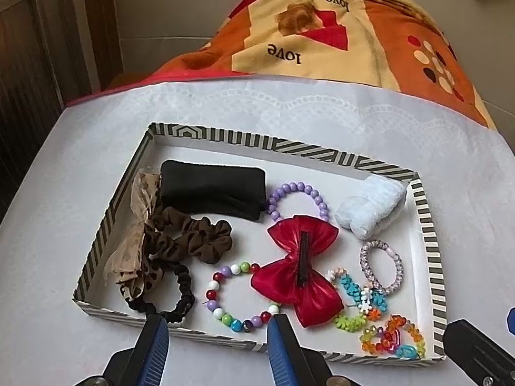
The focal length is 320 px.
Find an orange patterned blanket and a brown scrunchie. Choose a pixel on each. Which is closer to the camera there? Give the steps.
Orange patterned blanket: at (319, 23), depth ≈ 47.1 cm
Brown scrunchie: at (202, 239), depth ≈ 29.9 cm
Depths: 29.9 < 47.1
Answer: brown scrunchie
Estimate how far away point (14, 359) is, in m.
0.244
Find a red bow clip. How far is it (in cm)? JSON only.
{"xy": [290, 280], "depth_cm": 28.1}
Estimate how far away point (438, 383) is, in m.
0.242
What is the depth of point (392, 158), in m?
0.381
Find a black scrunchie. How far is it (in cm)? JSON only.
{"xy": [176, 315], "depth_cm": 26.3}
